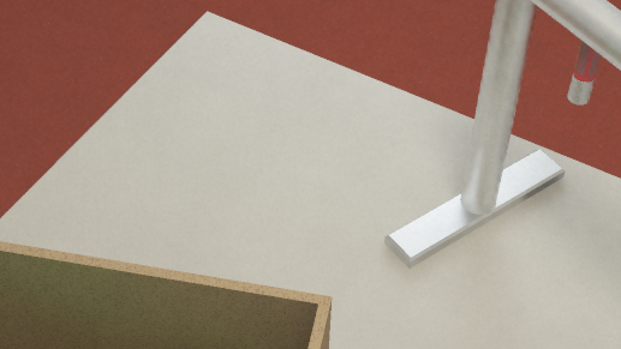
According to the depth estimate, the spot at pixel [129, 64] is 1.92 m from the camera.
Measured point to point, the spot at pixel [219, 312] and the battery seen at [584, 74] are 0.27 m apart.
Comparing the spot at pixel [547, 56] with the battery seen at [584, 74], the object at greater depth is the spot at pixel [547, 56].
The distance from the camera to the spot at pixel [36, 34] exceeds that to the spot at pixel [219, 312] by 1.22 m.
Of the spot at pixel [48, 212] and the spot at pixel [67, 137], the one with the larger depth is the spot at pixel [67, 137].
